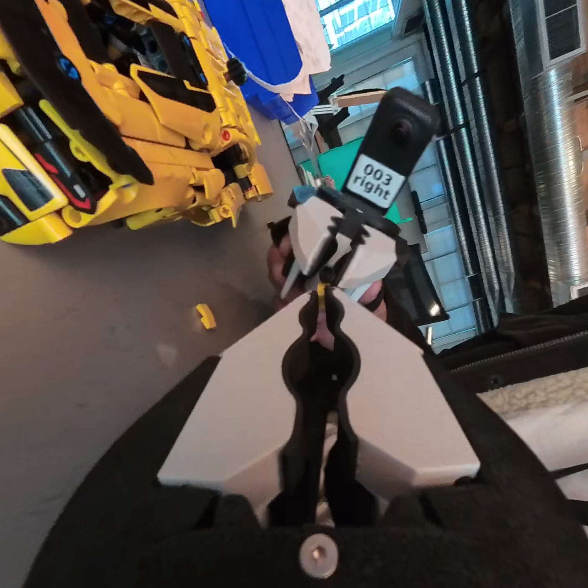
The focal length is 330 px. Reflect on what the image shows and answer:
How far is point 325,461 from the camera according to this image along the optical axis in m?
0.265

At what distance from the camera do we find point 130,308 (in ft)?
0.560

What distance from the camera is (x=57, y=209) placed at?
119 mm

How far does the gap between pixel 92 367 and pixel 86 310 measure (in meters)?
0.024

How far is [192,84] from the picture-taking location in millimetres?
171

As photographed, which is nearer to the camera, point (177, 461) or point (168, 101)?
point (177, 461)

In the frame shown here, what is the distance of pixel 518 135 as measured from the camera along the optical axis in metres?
4.350

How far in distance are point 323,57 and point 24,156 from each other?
0.678 metres

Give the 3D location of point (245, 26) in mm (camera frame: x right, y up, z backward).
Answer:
(-61, 359, -503)

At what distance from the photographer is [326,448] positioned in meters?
0.280

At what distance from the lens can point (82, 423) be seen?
4.98 inches

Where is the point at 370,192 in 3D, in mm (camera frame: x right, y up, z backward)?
(65, 81, -278)

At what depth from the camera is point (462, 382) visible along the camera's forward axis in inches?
11.31

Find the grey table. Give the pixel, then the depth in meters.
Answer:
(35, 356), 0.122 meters

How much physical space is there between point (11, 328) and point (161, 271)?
8.9cm

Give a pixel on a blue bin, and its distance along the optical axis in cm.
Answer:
[238,11], 50.0 cm

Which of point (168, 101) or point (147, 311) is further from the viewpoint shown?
point (147, 311)

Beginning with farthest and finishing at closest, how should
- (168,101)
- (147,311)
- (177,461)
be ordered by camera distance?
(147,311) > (168,101) > (177,461)

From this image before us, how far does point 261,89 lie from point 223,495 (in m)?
0.567
